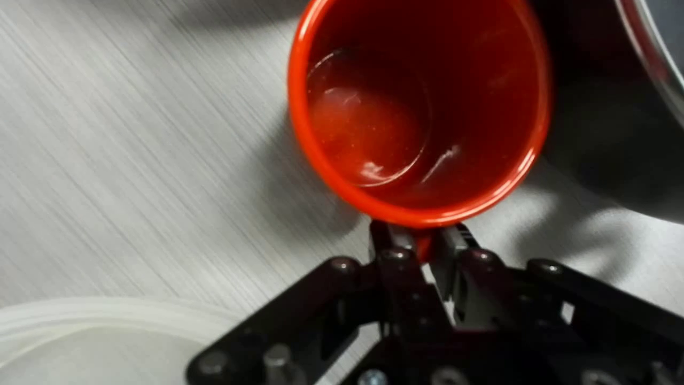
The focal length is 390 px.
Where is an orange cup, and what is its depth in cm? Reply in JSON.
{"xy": [419, 78], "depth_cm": 20.9}
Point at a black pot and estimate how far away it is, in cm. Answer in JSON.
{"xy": [616, 38], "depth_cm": 11.1}
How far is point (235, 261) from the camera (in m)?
0.212
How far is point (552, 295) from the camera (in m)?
0.115
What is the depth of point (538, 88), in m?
0.136
